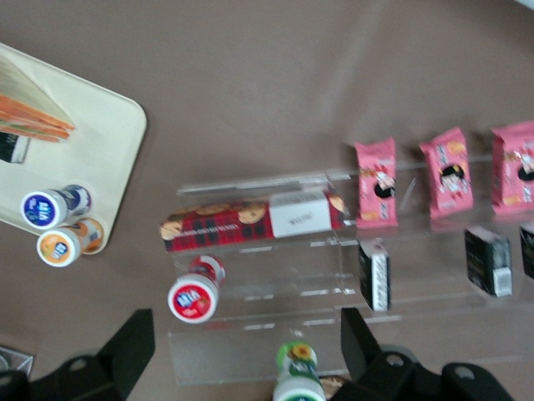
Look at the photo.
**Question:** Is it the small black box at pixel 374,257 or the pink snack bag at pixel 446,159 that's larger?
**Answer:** That's the pink snack bag.

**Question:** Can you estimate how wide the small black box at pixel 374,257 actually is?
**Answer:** 35 mm or so.

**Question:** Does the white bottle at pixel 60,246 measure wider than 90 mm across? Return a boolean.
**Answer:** False

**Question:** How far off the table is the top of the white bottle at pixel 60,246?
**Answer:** It reaches 85 mm.

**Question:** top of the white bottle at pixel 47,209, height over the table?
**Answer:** Its top is 85 mm up.

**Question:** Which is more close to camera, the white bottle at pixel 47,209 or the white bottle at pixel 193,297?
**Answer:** The white bottle at pixel 193,297 is the nearer one.

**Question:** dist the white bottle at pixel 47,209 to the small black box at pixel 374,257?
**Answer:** Roughly 443 mm in a straight line.

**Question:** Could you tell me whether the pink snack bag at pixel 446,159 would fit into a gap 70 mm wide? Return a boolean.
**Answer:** True

